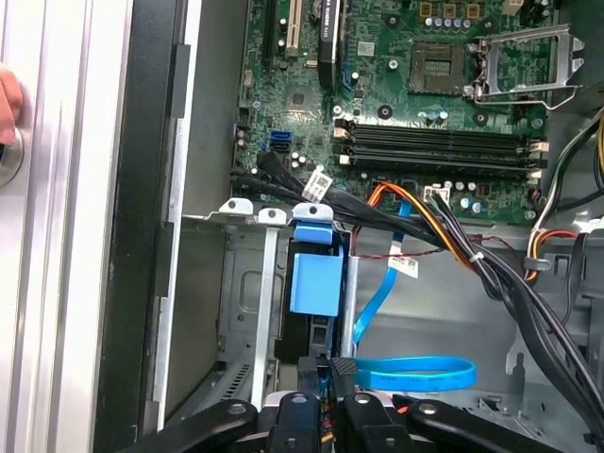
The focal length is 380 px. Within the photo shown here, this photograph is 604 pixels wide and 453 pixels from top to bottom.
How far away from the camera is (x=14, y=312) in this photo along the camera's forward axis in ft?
1.130

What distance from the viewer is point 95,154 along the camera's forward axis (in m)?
0.341

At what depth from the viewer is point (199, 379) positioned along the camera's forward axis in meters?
0.269

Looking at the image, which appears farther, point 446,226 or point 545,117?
point 545,117

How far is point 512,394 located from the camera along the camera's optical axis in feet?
0.996

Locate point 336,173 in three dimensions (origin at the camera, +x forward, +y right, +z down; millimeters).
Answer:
(302, 29, -46)

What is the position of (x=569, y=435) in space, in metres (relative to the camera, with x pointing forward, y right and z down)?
(0.241, 0.176, 0.133)

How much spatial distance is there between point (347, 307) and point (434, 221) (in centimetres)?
10.6

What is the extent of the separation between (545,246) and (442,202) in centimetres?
8.4

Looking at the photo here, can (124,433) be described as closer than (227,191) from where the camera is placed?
Yes

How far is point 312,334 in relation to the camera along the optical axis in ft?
0.549

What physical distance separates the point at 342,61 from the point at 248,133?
9.2 cm

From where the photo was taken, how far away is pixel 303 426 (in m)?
0.097

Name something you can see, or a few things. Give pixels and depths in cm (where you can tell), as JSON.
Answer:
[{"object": "disk", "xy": [315, 280], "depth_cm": 16.3}, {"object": "blue data cable", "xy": [415, 373]}, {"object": "cage", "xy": [243, 282], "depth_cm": 32.3}]

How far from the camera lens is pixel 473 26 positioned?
0.295m

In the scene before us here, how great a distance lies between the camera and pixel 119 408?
15.2cm

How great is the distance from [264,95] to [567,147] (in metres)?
0.240
